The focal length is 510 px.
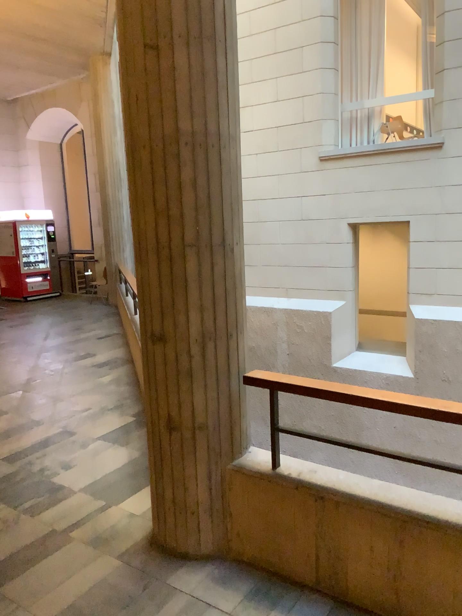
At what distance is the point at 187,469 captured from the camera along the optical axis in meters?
2.45

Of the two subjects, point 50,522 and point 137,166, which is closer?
point 137,166

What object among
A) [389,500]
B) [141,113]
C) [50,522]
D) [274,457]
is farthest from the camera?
[50,522]

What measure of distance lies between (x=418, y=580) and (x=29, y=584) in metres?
1.71

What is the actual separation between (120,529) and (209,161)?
1.97m

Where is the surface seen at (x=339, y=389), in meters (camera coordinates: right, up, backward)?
(0.47, -0.38, -2.19)

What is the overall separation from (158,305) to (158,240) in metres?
0.30

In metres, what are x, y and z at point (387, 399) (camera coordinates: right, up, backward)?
(0.65, -0.40, -2.10)

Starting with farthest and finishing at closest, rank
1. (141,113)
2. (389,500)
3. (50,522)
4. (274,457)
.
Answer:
(50,522)
(274,457)
(141,113)
(389,500)

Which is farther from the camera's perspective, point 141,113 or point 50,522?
point 50,522

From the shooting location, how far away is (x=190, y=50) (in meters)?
2.14

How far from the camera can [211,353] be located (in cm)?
238

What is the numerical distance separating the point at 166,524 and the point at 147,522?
0.29 m

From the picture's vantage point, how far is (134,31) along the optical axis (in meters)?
2.20

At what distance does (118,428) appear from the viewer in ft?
13.4

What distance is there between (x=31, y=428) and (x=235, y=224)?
9.09ft

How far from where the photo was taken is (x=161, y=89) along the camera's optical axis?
2.17 meters

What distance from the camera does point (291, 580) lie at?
7.66 feet

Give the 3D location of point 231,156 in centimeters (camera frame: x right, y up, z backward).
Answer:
(0, 67, -237)

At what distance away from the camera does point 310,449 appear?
2463 millimetres

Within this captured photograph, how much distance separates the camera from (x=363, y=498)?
2.12m

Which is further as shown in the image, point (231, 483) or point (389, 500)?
point (231, 483)

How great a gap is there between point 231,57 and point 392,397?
65.5 inches
